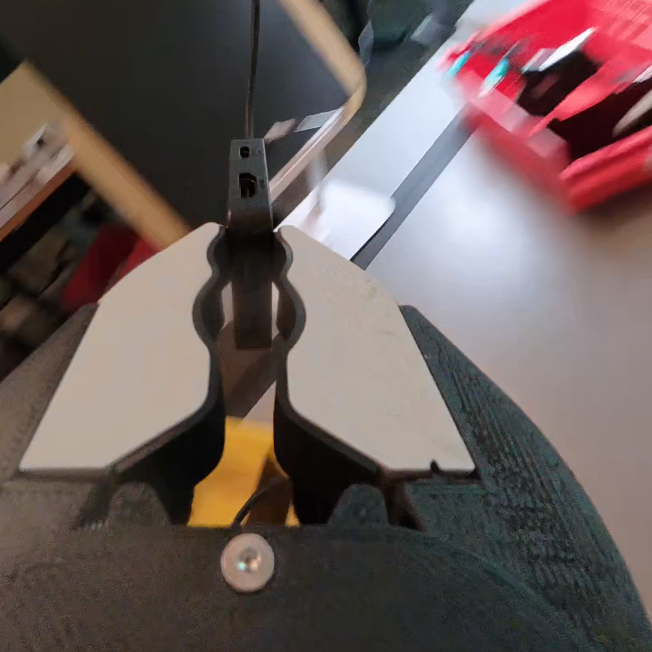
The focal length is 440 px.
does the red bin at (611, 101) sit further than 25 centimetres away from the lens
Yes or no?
Yes
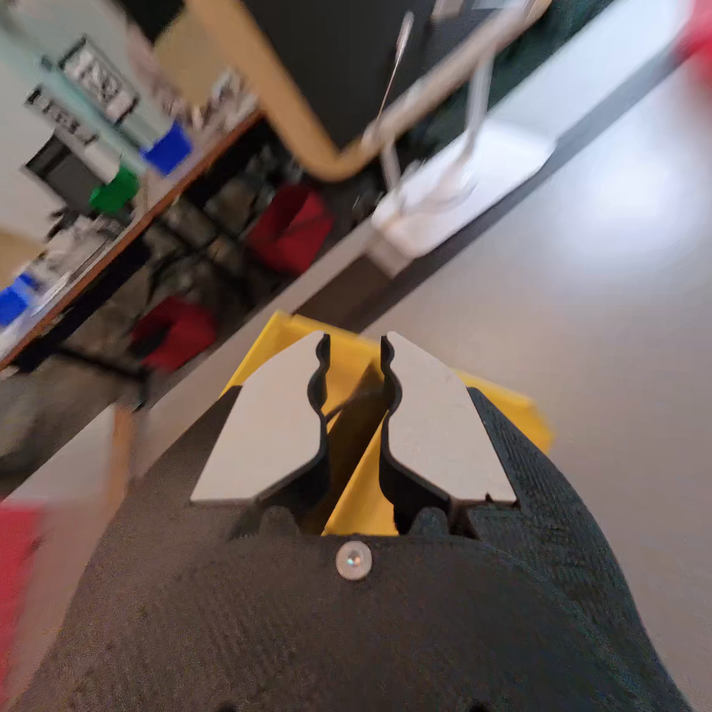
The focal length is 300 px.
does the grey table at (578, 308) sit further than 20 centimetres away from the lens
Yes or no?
Yes
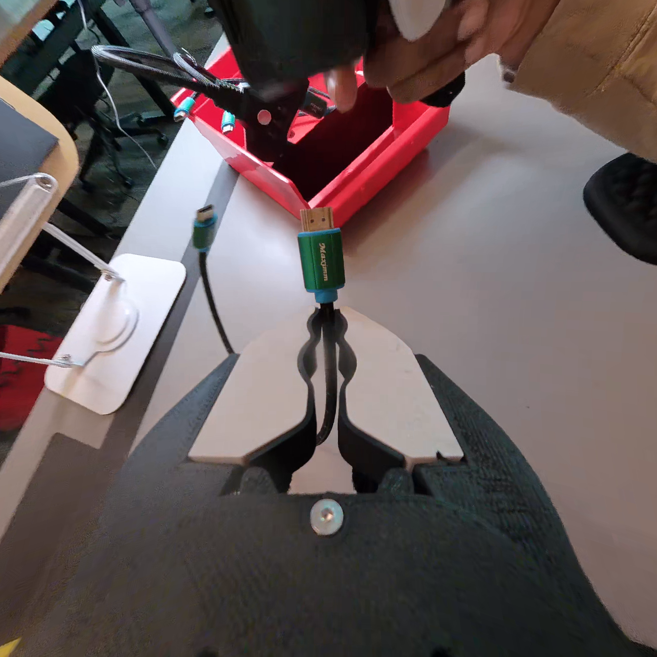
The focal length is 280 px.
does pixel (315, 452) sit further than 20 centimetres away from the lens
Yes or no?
Yes
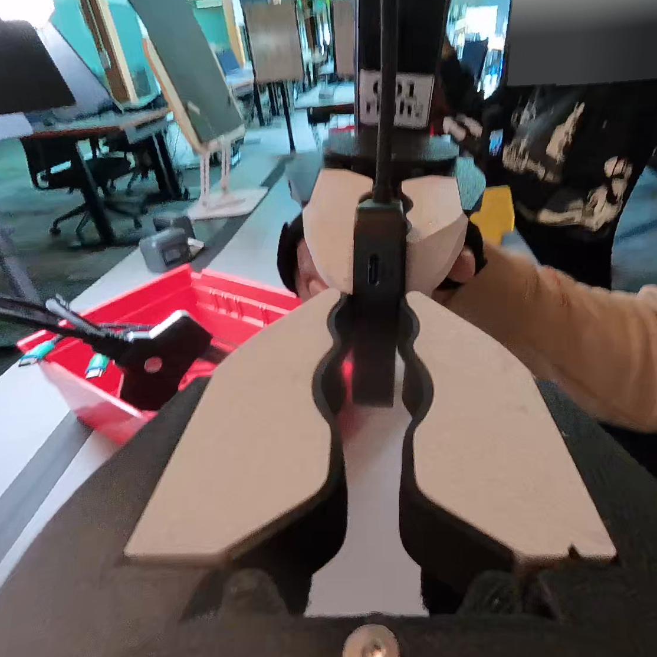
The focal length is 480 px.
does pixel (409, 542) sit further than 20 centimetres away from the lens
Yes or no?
No
